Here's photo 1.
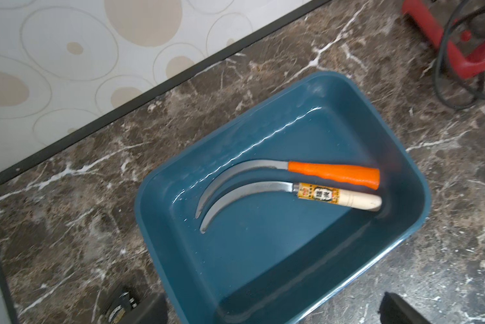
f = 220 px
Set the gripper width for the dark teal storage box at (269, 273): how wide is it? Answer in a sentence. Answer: The dark teal storage box at (269, 273) is approximately 249 millimetres in width.
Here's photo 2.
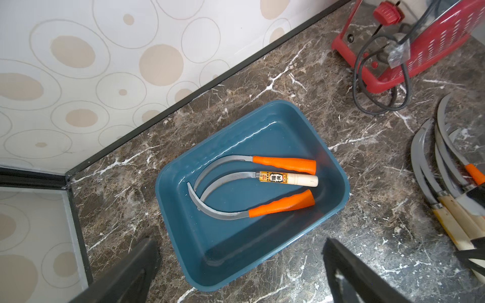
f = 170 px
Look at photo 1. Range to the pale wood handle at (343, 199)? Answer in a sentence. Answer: From the lens, the pale wood handle at (343, 199) is about 329 millimetres away.
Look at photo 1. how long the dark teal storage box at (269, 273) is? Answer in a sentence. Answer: The real-world length of the dark teal storage box at (269, 273) comes to approximately 351 millimetres.
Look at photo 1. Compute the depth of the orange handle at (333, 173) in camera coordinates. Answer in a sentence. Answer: The distance between the lens and the orange handle at (333, 173) is 344 millimetres.
